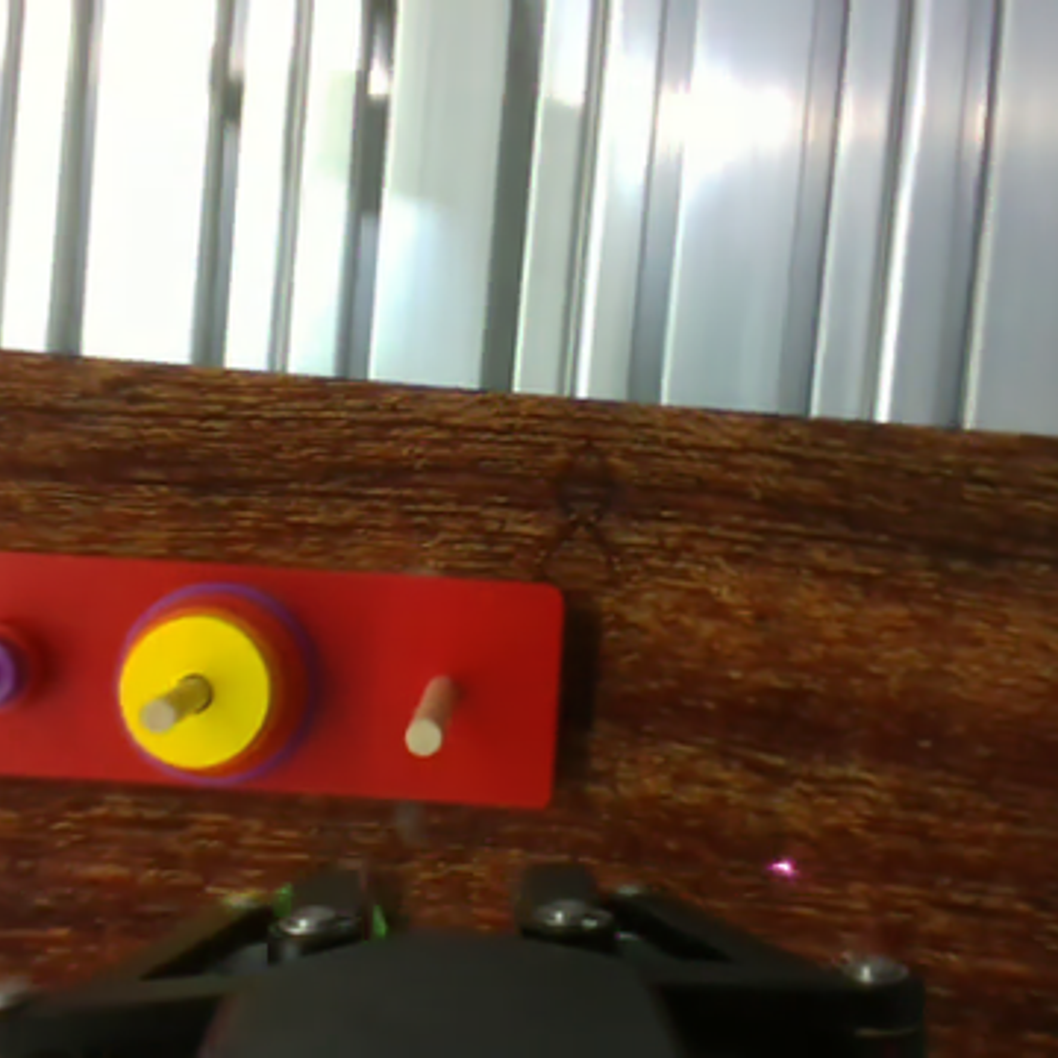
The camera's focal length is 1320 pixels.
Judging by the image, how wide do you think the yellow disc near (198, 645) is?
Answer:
37 millimeters.
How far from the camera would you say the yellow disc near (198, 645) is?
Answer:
314 millimeters.
